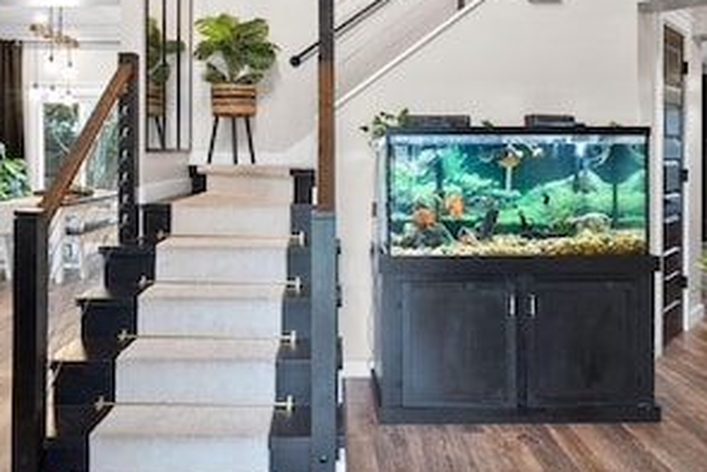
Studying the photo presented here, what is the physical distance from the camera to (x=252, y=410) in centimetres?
354

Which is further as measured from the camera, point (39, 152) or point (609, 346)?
point (39, 152)

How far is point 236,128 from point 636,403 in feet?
10.7

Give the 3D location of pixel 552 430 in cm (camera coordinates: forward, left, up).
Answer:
(404, -97, -93)

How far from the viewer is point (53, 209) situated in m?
3.12

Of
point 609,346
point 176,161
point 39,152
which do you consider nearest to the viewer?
point 609,346

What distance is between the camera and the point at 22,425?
3.23m

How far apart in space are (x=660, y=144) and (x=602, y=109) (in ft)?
3.17

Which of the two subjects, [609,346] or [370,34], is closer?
[609,346]

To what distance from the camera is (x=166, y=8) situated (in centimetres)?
474

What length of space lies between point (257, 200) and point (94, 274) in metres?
1.14

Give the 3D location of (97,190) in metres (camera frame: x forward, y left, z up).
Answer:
(3.95, 1.28, 0.24)

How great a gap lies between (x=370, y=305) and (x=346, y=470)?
1472mm

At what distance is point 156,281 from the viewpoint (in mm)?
3979

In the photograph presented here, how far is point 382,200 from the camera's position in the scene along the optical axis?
4292mm

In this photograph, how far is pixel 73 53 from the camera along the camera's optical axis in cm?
1163

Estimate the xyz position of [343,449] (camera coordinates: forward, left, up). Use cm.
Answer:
(359, 4, -90)

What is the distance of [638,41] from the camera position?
4.78 meters

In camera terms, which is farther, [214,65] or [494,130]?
[214,65]

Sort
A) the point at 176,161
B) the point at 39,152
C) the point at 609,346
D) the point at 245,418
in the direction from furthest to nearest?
the point at 39,152 > the point at 176,161 > the point at 609,346 > the point at 245,418

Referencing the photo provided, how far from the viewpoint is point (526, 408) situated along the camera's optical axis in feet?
13.5

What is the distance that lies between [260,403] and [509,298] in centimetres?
136

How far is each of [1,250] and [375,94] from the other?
230 inches
